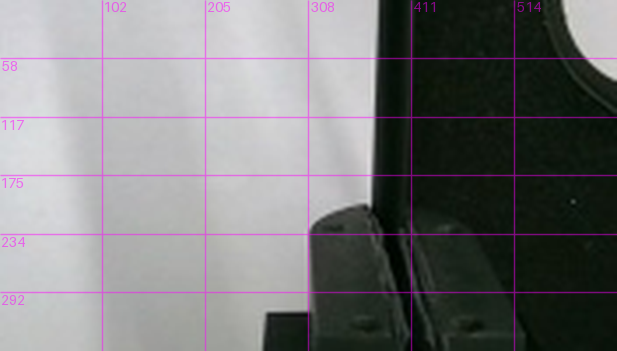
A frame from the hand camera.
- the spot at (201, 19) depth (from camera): 221 millimeters
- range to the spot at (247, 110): 210 millimeters
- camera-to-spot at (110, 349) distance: 164 millimeters
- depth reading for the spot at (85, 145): 187 millimeters
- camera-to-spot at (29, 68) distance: 192 millimeters
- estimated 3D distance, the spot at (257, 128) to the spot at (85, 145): 46 millimeters
